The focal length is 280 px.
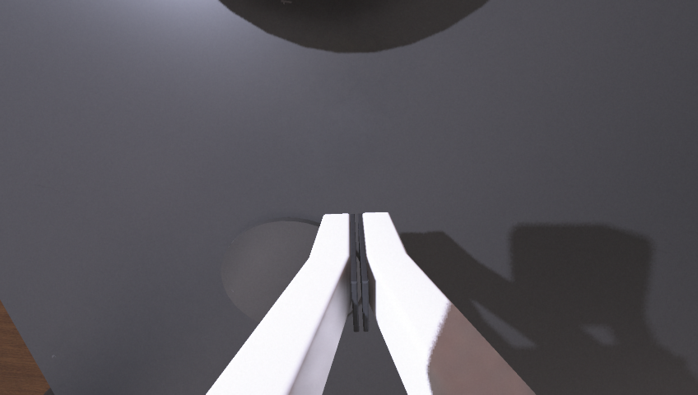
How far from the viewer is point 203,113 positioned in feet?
0.42

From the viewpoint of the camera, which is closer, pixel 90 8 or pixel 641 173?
pixel 90 8

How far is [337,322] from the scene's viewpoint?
0.06 meters

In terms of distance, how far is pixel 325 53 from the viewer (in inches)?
4.60

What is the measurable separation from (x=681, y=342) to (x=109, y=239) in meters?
0.38

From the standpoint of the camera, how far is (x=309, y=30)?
0.11 m

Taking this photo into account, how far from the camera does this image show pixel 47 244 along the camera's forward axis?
159 mm

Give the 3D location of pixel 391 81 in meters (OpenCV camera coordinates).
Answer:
(0.019, -0.051, 0.122)

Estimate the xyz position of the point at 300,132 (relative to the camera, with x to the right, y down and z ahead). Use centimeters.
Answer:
(-2.3, -3.1, 13.1)

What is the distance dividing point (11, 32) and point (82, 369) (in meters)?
0.23

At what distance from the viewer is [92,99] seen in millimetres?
125

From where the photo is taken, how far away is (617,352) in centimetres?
20.0

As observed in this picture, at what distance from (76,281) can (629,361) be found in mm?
385

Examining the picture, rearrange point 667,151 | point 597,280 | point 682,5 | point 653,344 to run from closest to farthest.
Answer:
point 682,5, point 667,151, point 597,280, point 653,344

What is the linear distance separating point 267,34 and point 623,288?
0.25 meters

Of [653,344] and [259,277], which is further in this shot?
[653,344]

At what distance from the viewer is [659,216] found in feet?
0.49
